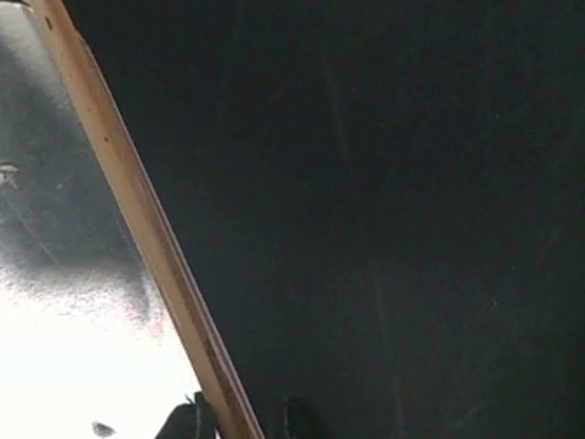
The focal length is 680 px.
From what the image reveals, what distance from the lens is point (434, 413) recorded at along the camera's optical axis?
0.515ft

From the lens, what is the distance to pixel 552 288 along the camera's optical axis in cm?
16.0

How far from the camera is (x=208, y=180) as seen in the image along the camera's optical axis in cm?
14.2

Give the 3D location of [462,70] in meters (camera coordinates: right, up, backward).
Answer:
(0.036, 0.032, -0.150)

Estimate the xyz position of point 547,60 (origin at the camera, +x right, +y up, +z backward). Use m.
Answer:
(0.056, 0.035, -0.154)

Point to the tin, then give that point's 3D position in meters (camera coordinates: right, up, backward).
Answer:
(86, 75), at (-0.033, 0.023, -0.107)

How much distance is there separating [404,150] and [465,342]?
0.045 meters

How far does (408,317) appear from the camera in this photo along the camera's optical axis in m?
0.154

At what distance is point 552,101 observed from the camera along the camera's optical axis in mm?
155

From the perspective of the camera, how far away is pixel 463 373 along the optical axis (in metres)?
0.157

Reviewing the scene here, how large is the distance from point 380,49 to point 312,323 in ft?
0.198

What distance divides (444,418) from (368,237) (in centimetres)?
4.5

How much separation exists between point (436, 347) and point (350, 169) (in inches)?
1.74

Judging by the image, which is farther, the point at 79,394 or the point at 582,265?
the point at 582,265

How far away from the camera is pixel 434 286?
0.505 feet

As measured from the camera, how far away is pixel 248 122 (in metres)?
0.142
